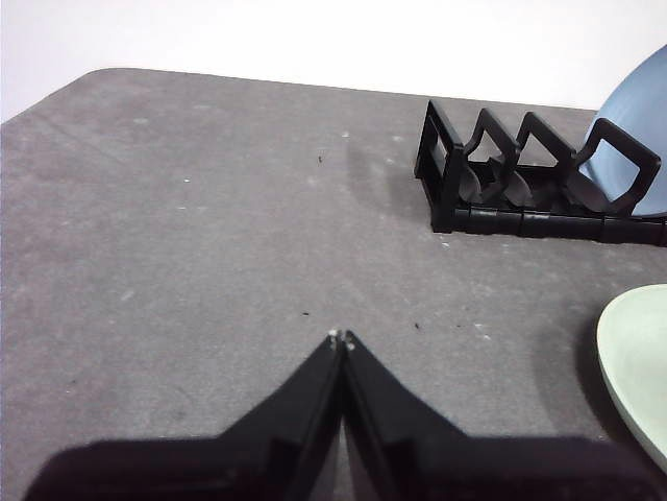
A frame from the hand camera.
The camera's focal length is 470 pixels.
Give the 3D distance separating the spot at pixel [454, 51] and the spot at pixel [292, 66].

24.7 cm.

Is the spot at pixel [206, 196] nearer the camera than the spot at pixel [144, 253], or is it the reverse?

The spot at pixel [144, 253].

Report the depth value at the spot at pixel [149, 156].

47.2 cm.

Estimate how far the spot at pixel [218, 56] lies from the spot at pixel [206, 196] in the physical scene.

39.5 cm.

